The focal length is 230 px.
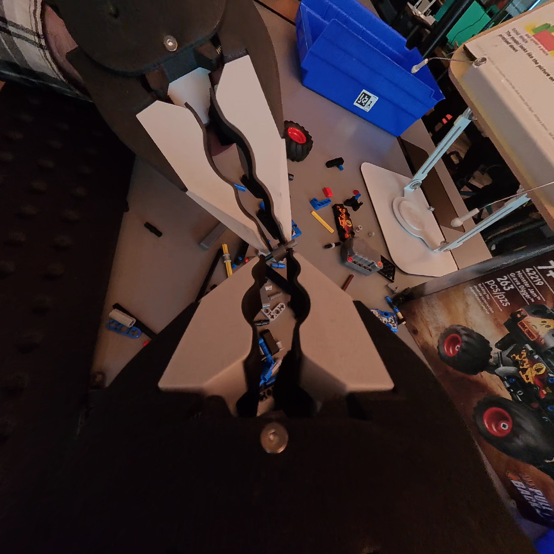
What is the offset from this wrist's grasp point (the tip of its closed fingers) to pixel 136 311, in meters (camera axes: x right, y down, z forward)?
(-0.109, 0.042, 0.027)

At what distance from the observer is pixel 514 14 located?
2964 mm

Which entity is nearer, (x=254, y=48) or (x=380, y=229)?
(x=254, y=48)

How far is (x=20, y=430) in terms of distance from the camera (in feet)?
0.385

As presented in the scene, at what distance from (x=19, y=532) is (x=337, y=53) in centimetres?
62.0

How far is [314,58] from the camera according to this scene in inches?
16.00

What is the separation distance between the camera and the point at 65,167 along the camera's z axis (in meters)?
0.178

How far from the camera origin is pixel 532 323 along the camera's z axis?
7.98 inches

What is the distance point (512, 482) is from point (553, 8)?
1.827ft

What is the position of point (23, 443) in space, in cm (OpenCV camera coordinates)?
(-12.7, 8.3, 11.6)

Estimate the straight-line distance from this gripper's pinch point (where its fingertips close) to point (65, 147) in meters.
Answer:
0.192

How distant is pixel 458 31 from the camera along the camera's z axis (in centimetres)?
196.8

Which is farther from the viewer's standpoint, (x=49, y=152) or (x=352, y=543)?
(x=49, y=152)

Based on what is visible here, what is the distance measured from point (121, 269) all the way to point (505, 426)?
402 millimetres

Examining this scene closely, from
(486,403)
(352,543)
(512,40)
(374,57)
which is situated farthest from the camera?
(374,57)

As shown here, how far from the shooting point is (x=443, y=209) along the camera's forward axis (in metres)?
0.499

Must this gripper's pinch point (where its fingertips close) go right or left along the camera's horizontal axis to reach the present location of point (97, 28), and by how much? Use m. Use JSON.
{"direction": "left", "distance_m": 0.078}

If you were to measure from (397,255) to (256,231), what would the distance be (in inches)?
11.43

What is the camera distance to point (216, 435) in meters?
0.049

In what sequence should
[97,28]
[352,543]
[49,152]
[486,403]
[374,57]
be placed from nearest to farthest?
1. [352,543]
2. [97,28]
3. [49,152]
4. [486,403]
5. [374,57]

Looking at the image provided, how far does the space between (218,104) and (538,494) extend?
44.5cm

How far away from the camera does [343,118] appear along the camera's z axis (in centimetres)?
47.1

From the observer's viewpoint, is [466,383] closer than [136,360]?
No

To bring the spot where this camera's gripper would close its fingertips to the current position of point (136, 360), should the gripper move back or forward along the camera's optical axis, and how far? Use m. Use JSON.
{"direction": "back", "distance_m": 0.083}

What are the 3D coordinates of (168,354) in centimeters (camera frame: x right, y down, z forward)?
(-3.3, 2.4, 7.1)

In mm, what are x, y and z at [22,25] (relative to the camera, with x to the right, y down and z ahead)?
(-159, -157, 145)

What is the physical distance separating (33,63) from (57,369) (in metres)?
0.209
